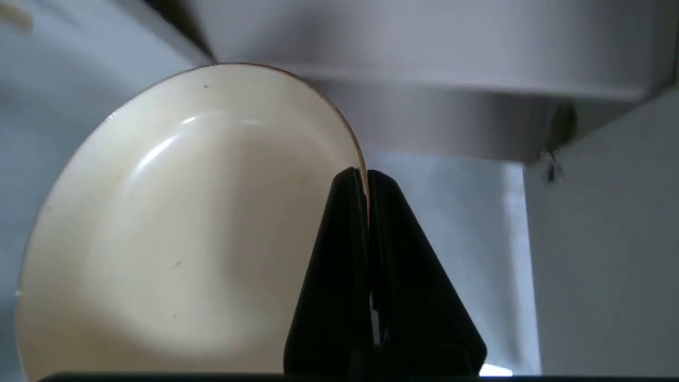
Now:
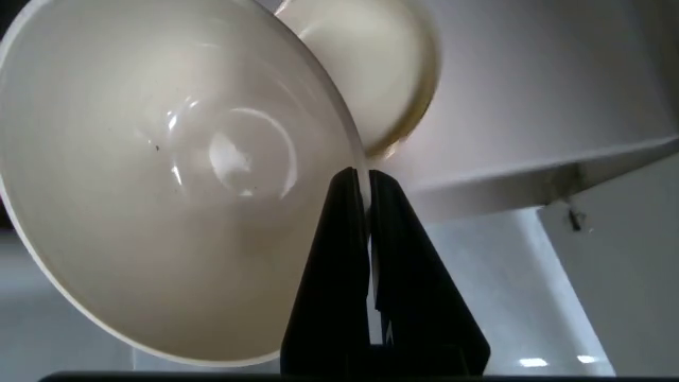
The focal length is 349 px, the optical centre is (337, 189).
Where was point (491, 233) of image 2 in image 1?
[479, 188]
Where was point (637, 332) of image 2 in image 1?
[564, 261]
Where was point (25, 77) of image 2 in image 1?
out of view
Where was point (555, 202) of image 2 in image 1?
[541, 155]
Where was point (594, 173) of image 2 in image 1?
[580, 129]
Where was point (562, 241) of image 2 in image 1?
[536, 193]
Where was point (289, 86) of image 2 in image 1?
out of view
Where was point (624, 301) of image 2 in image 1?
[564, 237]
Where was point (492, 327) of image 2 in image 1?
[453, 262]
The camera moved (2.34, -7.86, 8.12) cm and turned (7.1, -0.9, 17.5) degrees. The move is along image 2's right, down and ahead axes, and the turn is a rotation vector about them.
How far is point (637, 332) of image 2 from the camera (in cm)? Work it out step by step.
Match in image 1: (564, 261)
Lens distortion: small
Without the rotation = (564, 261) rotated by (-7.1, 0.9, -17.5) degrees = (595, 232)
Parallax in y = 232 - 332 = -100 px
Pixels from centre = 232 - 189 = 43 px
Depth = (focal length × move down - pixels from centre × move ahead) / parallax = (349 × (-7.86) - 43 × 8.12) / (-100) = (-2743.14 - 349.16) / (-100) = -3092.3 / (-100) = 30.9 cm
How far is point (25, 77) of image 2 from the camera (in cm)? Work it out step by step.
Match in image 1: out of view, so can't triangulate
Depth ≈ 11.9 cm
